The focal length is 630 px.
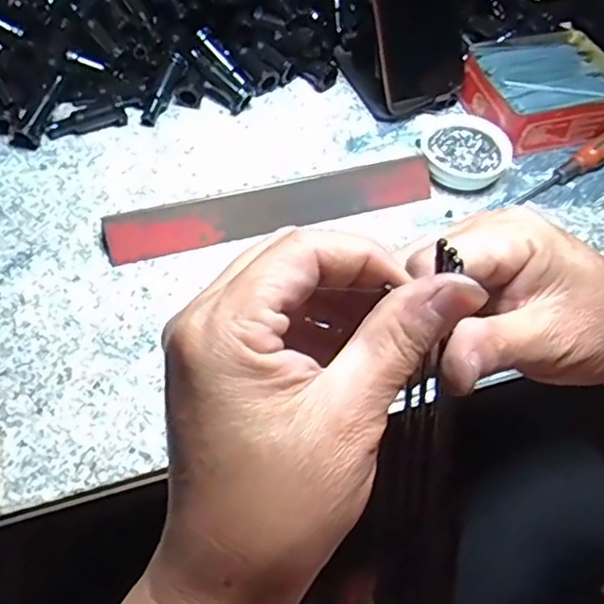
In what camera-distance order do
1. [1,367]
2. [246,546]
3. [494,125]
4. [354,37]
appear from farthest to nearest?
[354,37], [494,125], [1,367], [246,546]

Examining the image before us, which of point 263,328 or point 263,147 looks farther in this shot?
point 263,147

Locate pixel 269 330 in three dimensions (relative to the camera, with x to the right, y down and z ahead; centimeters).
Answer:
(-0.9, 0.7, 17.0)

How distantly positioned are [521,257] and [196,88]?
0.42 m

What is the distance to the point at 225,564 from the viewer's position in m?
0.17

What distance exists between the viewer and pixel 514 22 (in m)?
0.64

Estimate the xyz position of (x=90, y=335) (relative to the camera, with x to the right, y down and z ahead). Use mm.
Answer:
(-147, 23, 438)

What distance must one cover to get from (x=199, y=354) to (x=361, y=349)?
0.05 meters

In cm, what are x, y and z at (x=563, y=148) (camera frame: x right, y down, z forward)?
(23.2, -13.6, 56.4)

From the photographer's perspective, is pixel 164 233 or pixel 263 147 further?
pixel 263 147

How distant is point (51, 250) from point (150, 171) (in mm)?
107

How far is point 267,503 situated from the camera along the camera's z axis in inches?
6.40

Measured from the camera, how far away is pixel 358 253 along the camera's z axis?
0.610 ft

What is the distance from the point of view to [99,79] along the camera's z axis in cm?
56.6

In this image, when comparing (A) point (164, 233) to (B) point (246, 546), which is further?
(A) point (164, 233)

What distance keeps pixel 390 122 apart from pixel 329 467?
1.510 feet

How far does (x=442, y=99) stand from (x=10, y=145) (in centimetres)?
38.3

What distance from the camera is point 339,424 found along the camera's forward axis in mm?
173

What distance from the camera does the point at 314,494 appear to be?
0.547 feet

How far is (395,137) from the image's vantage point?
1.860ft

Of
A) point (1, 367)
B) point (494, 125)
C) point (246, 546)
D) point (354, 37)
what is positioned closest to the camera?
point (246, 546)

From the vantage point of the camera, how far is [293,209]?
1.619 feet

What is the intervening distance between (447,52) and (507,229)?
15.27 inches
